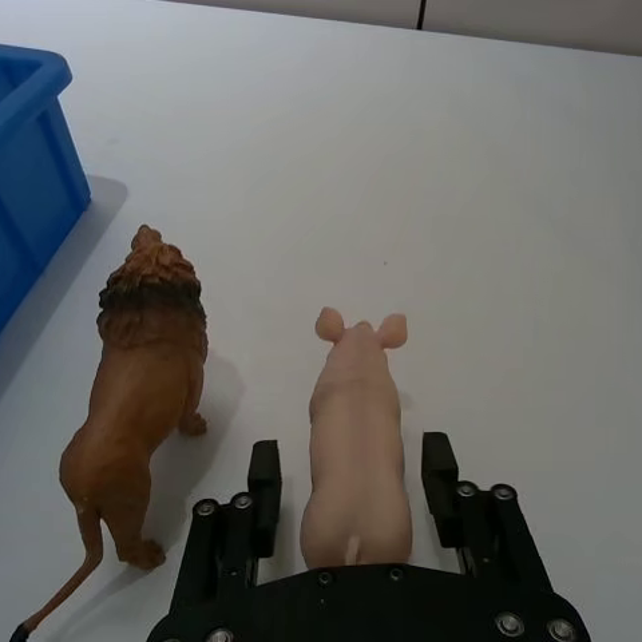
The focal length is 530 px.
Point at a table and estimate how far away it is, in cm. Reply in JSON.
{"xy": [553, 240], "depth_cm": 27.4}
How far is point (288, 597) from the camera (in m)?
0.105
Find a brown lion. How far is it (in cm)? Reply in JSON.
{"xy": [145, 388], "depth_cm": 15.0}
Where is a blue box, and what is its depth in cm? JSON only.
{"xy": [6, 162], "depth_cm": 20.5}
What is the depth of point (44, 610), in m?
0.143
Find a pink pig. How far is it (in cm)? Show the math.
Location: (360, 401)
Edge pixels: (310, 438), (401, 438)
Apparent size = 401 - 310 = 91 px
Actual size: about 2.7 cm
Distance from the camera = focal length * actual size / apparent size = 530 * 2.7 / 91 = 15.7 cm
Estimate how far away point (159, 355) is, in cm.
15.5
